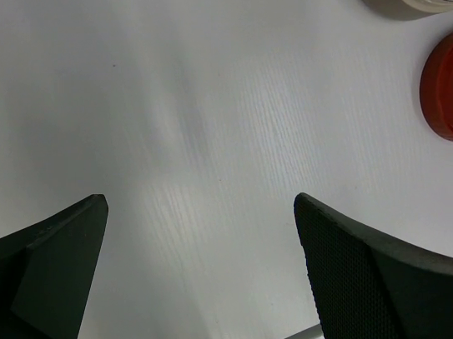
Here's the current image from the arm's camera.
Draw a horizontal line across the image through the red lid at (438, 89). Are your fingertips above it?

No

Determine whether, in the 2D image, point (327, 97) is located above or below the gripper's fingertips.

Above

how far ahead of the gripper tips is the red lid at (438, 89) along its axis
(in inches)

About 7 in

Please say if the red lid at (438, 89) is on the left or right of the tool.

Right

